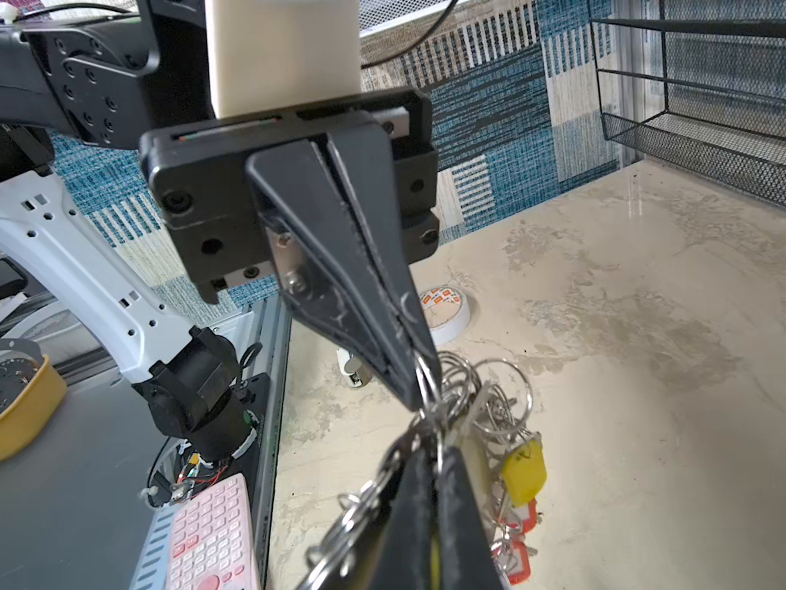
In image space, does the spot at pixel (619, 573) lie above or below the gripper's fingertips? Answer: below
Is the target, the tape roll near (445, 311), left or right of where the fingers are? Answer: right
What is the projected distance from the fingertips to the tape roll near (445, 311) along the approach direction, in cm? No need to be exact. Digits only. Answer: 39
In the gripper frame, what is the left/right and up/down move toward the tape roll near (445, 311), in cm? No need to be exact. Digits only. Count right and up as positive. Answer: (2, -22)
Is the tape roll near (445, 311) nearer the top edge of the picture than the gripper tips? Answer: yes
